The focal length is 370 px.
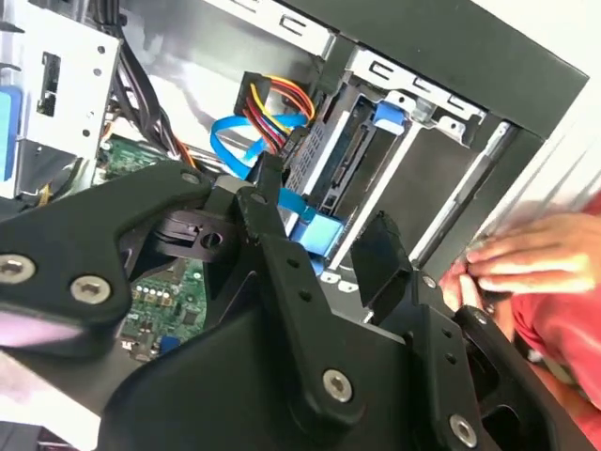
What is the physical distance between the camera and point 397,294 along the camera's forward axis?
0.117 m

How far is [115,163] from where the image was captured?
13.21 inches

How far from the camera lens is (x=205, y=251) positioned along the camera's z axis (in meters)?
0.112

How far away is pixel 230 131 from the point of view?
1.158ft

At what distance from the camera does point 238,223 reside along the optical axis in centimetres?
10.8

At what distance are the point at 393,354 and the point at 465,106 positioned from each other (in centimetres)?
15.5

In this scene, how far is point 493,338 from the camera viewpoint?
104mm

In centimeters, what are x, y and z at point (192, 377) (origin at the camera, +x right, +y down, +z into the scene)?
(-1.7, 2.5, 6.0)

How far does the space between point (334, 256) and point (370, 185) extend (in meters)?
0.053

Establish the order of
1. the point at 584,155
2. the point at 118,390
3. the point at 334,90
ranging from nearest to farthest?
the point at 118,390 → the point at 334,90 → the point at 584,155

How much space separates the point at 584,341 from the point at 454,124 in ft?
1.908

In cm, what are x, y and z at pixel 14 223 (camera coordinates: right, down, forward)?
(-5.1, 0.0, 6.6)

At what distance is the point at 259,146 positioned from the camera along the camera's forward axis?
0.951 ft

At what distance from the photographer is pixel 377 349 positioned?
0.276ft

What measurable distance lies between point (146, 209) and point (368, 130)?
0.499 ft

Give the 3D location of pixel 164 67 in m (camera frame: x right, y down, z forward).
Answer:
(-0.114, -0.134, 0.316)

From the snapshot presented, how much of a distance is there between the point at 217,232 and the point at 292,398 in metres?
0.060

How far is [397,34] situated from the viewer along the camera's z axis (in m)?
0.167

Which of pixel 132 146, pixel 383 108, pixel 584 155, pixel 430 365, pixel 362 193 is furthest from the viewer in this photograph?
pixel 584 155

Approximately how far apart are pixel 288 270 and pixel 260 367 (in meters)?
0.023

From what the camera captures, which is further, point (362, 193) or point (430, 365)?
point (362, 193)

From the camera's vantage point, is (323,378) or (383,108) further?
(383,108)
